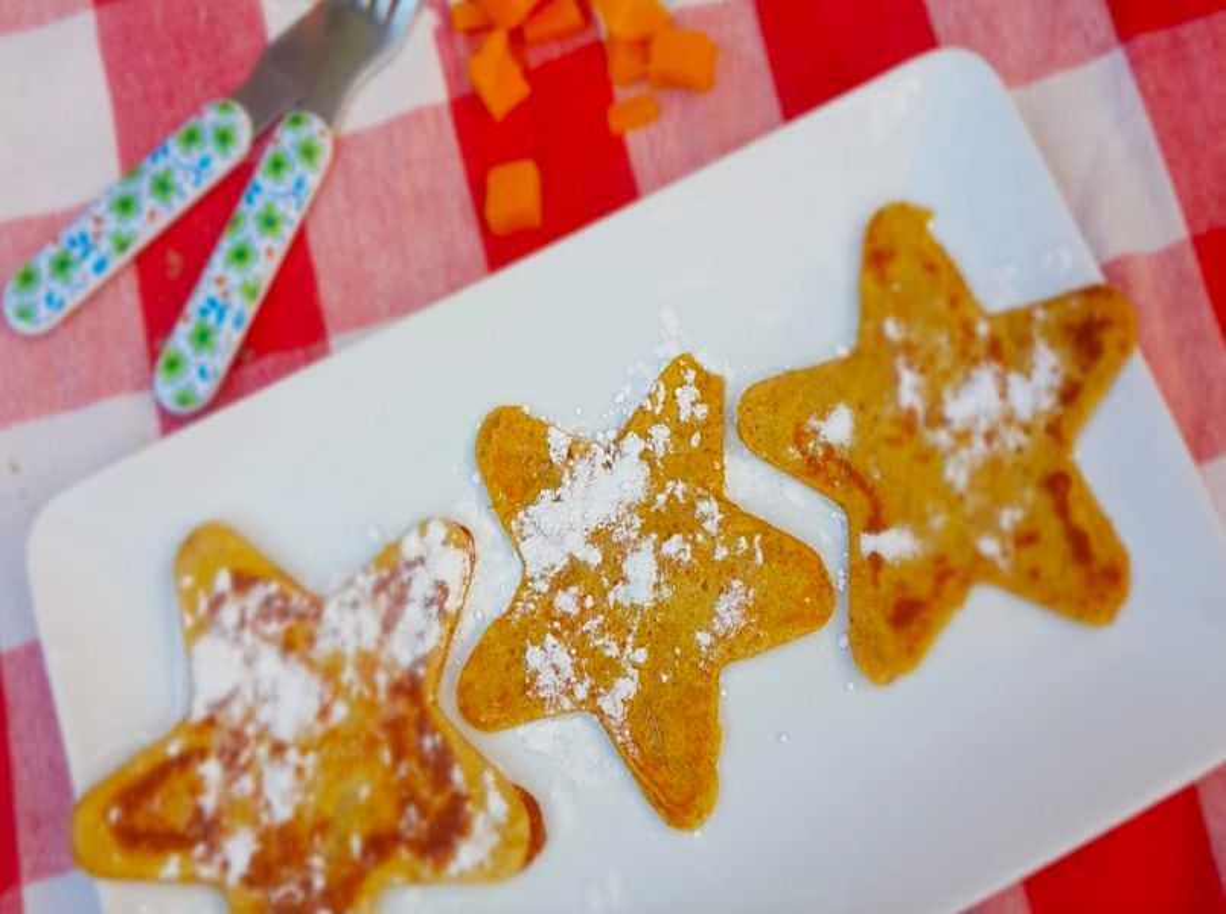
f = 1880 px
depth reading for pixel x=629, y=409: 44.9cm
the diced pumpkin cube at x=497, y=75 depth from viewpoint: 47.3cm
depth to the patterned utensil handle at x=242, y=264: 47.0cm
